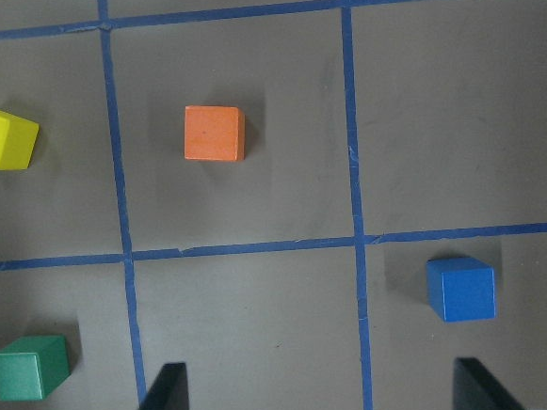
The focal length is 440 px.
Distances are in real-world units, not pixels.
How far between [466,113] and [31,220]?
1.523 feet

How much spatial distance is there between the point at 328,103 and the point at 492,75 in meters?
0.165

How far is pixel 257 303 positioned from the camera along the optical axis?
465 mm

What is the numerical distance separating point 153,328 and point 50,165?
8.04 inches

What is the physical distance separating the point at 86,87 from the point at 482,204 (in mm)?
422

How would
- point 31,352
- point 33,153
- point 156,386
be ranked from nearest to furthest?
point 156,386 < point 31,352 < point 33,153

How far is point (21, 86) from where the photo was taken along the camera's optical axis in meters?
0.459

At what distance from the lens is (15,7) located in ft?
1.483

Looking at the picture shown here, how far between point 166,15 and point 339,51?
0.177 m

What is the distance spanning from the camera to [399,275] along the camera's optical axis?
453 millimetres

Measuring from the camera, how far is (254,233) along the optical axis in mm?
458

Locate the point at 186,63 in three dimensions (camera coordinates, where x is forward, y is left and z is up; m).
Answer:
(0.447, 0.087, 0.143)

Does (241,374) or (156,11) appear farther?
(241,374)

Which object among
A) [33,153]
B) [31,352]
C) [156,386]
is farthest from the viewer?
[33,153]

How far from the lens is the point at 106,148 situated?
0.459 metres

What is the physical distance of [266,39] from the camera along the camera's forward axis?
0.440 metres

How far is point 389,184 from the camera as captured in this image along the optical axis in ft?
1.463

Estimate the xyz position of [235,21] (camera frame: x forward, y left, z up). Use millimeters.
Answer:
(440, 37, 183)

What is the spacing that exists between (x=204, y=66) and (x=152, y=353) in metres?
0.309

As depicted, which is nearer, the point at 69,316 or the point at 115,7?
the point at 115,7

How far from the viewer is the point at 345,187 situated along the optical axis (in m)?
0.449

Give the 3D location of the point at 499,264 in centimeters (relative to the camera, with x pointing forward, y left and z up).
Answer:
(44.6, -23.4, -6.2)

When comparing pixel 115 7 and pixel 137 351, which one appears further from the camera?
pixel 137 351
